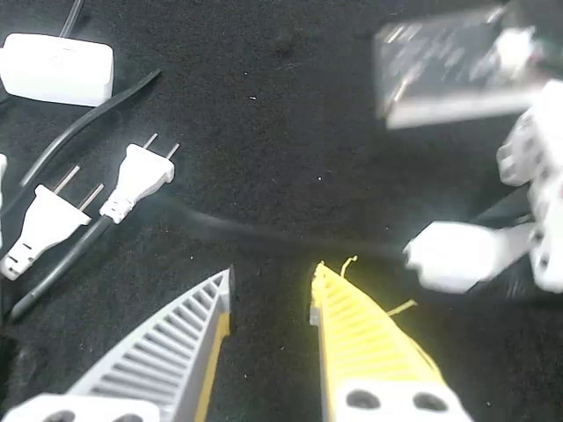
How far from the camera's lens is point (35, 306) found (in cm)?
16.9

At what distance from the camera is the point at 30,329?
0.538 feet

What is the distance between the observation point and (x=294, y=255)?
8.02 inches

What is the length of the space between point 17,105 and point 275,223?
0.495ft

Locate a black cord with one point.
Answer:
(264, 232)

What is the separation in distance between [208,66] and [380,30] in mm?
140

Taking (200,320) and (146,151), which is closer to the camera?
(200,320)

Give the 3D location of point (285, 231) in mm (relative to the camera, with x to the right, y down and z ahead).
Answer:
(7, 14, 209)

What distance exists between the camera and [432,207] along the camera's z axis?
237mm

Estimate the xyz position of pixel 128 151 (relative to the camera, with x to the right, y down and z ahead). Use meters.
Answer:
(-0.070, -0.026, 0.197)

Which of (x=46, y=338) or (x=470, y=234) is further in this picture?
(x=470, y=234)

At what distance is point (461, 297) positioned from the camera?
21.3 centimetres

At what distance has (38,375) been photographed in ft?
0.516

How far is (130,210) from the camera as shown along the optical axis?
7.68 inches

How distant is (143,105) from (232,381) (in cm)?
15.4

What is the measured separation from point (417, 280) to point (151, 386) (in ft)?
0.545

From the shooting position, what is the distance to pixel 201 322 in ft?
0.339

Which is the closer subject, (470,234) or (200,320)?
(200,320)
